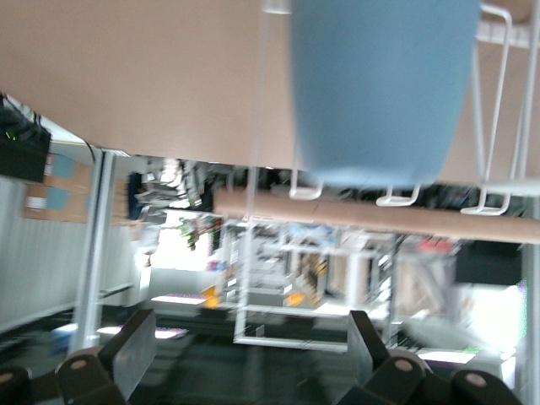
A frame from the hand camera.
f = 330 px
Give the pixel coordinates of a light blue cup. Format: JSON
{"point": [380, 94]}
